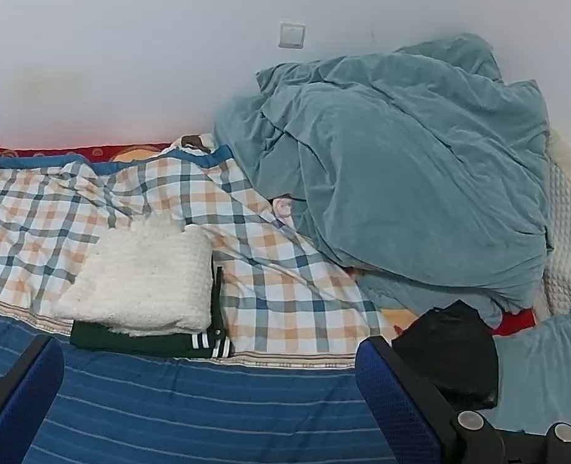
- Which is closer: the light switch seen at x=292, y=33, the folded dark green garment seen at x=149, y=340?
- The folded dark green garment
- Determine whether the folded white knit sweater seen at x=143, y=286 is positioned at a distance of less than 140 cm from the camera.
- Yes
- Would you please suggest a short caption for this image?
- Folded clothes and bedding on a bed
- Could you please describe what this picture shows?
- A bed with blue and checked covers holds folded clothes, a dark folded item and a large heap of teal bedding against a pale wall, with dark gripper fingers at the bottom edge.
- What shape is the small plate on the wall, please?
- Roughly square
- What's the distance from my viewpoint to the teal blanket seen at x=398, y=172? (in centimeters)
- 99.4 cm
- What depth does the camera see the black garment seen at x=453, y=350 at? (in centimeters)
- 88.6 cm
